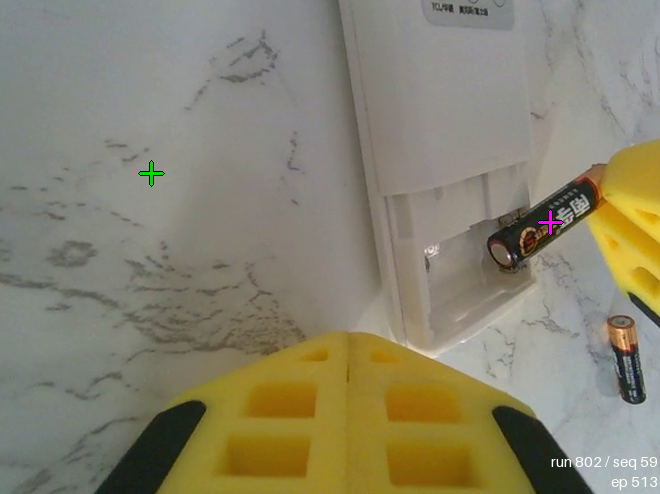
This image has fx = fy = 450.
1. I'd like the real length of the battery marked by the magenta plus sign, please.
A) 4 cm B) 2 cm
A
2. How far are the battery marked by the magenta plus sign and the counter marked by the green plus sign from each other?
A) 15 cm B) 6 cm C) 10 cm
C
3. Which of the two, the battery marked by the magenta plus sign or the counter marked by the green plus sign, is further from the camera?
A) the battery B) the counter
A
